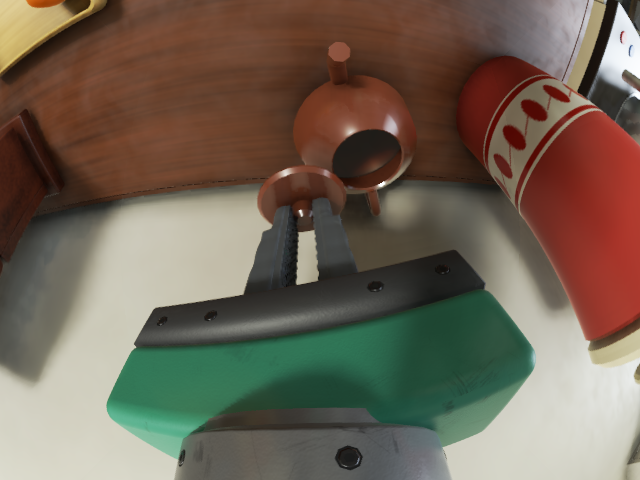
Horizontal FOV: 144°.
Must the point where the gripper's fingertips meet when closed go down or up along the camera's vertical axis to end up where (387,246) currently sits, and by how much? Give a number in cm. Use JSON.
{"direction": "down", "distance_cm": 2.4}

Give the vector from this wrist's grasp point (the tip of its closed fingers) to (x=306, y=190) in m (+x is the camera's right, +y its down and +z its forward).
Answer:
(0.001, -0.017, -0.013)

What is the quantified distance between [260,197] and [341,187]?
0.187 ft

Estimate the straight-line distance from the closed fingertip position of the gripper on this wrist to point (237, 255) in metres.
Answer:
0.101

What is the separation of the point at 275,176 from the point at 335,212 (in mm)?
56

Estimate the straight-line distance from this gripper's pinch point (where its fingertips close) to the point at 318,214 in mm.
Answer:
34

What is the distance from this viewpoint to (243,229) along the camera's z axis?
269 millimetres

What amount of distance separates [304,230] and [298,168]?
2.37 inches

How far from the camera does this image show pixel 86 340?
0.166 metres

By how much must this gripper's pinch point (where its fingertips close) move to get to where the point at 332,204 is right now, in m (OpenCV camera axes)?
(0.020, -0.009, 0.001)

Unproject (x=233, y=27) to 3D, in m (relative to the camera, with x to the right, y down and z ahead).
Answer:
(-0.073, -0.180, 0.154)

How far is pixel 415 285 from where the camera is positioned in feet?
0.214

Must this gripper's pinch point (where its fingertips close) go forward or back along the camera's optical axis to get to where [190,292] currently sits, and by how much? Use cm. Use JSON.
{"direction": "forward", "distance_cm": 3.2}

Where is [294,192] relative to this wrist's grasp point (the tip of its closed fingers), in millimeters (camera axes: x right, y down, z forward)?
(-7, -16, -13)

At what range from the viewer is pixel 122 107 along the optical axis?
0.181 metres

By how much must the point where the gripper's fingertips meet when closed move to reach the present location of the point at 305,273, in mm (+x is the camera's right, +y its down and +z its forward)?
(-3, 49, 56)

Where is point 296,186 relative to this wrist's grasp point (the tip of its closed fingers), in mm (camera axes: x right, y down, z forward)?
(-5, -19, -17)

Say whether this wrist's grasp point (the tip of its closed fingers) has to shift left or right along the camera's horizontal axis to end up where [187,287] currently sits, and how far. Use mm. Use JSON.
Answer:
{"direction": "left", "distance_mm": 117}

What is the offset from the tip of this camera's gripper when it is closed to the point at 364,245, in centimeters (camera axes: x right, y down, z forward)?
(5.8, 2.3, 8.2)

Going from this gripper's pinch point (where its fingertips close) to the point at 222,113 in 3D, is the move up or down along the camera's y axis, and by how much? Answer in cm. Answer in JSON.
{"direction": "up", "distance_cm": 10.9}
